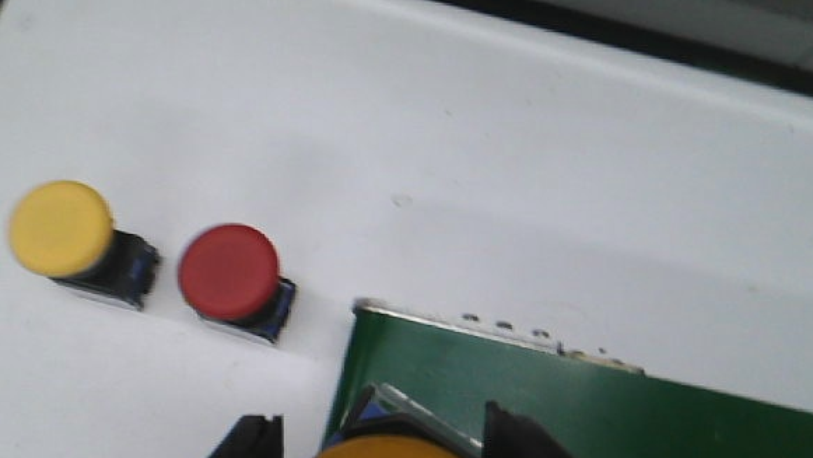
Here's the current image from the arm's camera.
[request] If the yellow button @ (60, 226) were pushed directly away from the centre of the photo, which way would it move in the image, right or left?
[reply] Left
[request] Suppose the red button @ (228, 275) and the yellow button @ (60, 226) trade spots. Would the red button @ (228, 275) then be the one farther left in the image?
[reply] Yes
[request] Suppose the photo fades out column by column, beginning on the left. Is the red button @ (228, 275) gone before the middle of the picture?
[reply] Yes
